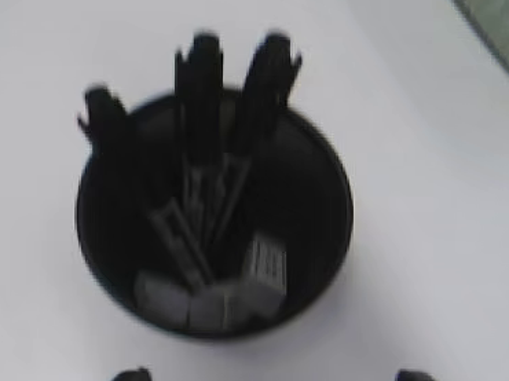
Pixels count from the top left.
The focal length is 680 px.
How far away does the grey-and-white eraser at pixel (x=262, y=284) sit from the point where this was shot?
Around 20.7 centimetres.
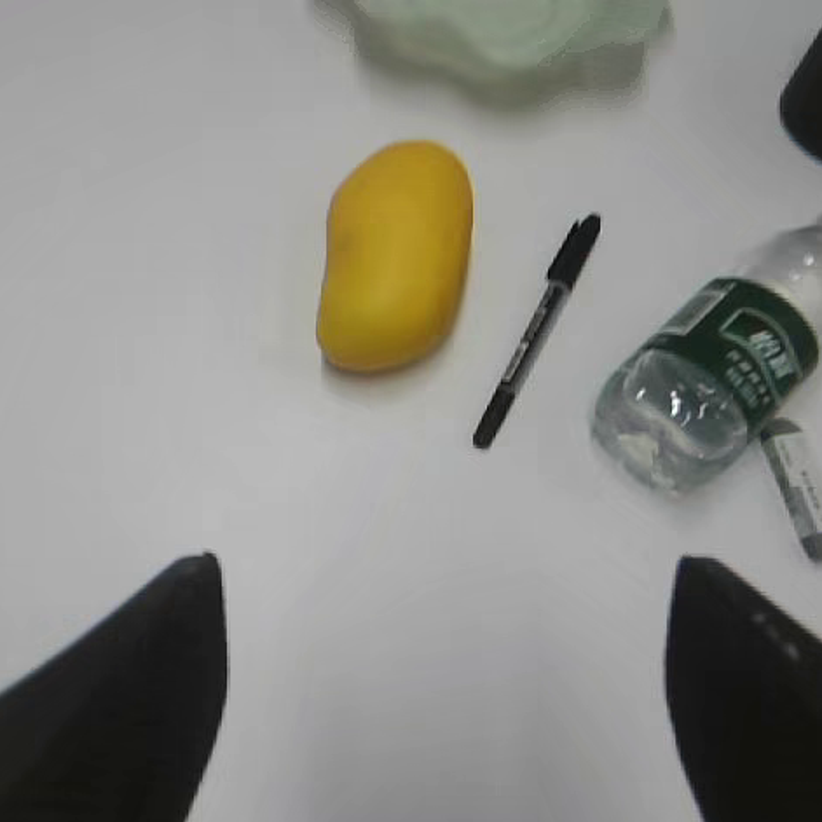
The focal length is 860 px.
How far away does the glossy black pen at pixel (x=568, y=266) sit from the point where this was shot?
Around 40.6 centimetres.
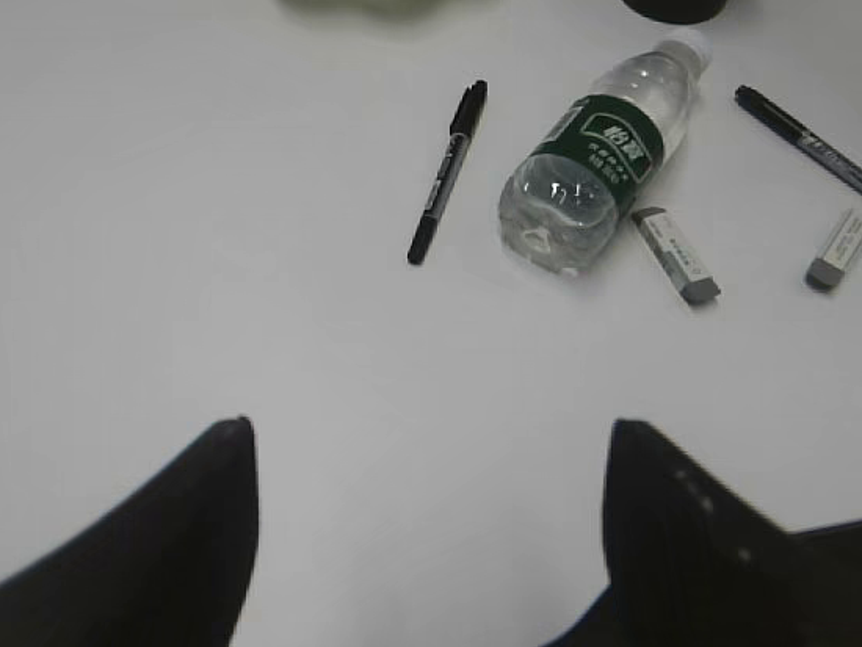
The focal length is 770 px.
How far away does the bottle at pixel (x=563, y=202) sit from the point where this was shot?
Around 37.8 centimetres.
